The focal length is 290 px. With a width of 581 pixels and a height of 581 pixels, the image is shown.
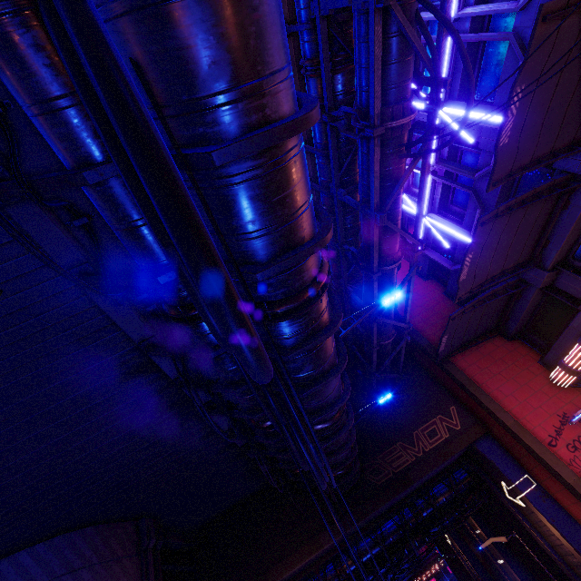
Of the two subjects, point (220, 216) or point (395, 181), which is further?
point (395, 181)

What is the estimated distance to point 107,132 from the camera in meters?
2.28

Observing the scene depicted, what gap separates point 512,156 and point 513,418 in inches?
447

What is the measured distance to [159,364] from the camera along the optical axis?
21.1 feet

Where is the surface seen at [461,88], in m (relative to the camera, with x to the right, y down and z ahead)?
(7.23, -8.53, 12.27)

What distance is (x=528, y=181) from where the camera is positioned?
12.1 m

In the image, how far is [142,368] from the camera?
679 cm

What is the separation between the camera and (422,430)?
50.3ft

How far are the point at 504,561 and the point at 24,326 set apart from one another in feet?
88.5

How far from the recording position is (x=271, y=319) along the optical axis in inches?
182

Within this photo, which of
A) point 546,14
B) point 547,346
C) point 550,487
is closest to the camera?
point 546,14

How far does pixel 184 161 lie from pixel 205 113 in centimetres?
55

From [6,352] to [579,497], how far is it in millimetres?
18412

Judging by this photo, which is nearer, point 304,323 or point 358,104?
point 304,323

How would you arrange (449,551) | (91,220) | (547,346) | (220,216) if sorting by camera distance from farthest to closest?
(449,551) > (547,346) > (91,220) > (220,216)

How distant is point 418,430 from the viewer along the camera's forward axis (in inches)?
606

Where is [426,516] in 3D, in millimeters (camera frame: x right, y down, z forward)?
(7511, 12536, 16078)

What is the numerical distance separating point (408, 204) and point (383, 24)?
40.3 ft

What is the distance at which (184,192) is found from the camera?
5.10 ft

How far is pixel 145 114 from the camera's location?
1.52 meters

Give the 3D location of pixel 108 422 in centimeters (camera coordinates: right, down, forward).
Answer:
(-458, 332, 731)

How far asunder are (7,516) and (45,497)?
91 cm

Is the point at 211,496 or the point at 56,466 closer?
the point at 56,466
